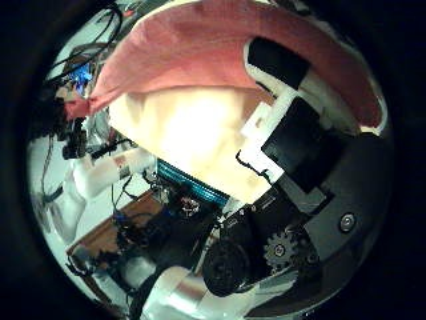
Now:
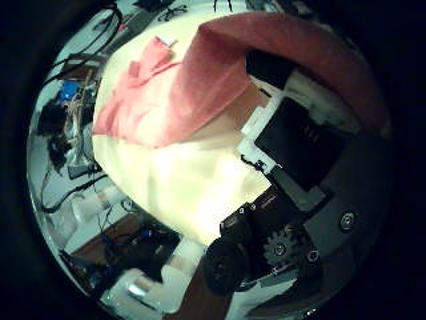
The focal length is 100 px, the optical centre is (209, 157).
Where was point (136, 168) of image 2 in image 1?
[184, 107]
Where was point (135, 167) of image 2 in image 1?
[182, 106]
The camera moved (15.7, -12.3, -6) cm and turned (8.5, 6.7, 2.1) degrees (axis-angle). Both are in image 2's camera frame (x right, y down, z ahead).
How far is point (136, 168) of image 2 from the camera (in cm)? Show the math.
In image 1: (184, 107)
Lens distortion: too large to triangulate
Depth by eye ≈ 29.5 cm
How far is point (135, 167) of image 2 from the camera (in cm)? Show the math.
In image 1: (182, 106)
Lens distortion: too large to triangulate
Depth by eye ≈ 29.6 cm
